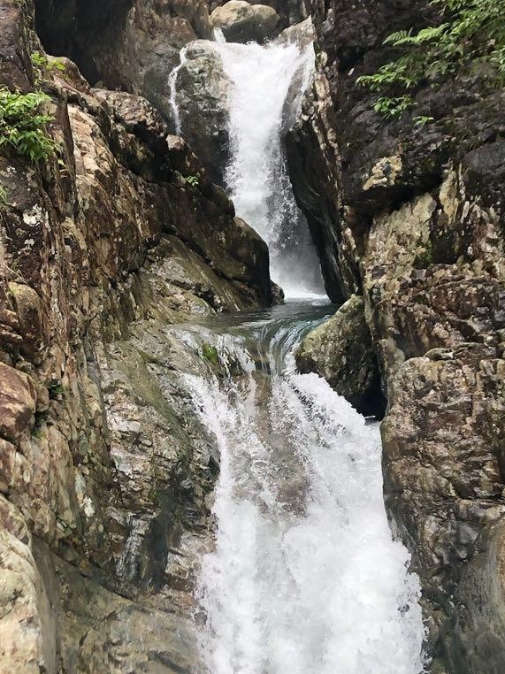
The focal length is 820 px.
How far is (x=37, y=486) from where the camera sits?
679 cm

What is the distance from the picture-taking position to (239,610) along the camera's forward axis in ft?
28.1

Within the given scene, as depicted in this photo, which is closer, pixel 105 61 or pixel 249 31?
pixel 105 61

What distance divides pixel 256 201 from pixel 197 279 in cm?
606

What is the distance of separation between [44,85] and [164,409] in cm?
409

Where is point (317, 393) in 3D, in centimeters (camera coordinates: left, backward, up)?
(-85, -1099, -73)

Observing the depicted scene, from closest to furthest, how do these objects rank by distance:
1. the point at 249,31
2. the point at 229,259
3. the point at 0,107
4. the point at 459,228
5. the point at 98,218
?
the point at 0,107 → the point at 459,228 → the point at 98,218 → the point at 229,259 → the point at 249,31

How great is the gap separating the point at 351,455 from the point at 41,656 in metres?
5.18

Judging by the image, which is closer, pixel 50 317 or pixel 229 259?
pixel 50 317

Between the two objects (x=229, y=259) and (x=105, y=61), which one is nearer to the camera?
(x=229, y=259)

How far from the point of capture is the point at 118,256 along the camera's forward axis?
459 inches

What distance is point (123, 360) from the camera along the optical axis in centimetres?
987

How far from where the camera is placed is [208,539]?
9012 millimetres

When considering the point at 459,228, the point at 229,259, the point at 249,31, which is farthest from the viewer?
the point at 249,31

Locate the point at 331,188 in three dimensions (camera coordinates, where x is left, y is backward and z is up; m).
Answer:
(-1.38, -14.66, 2.65)

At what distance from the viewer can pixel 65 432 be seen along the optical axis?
7607mm

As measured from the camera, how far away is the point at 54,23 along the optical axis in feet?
58.5

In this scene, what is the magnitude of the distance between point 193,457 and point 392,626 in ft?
9.09

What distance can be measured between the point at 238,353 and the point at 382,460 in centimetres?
302

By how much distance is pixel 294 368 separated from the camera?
11614mm

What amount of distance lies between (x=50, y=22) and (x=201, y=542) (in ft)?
43.6

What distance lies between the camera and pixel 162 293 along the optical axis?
12968 mm

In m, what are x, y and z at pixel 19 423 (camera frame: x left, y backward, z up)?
(1.92, -6.64, -0.70)
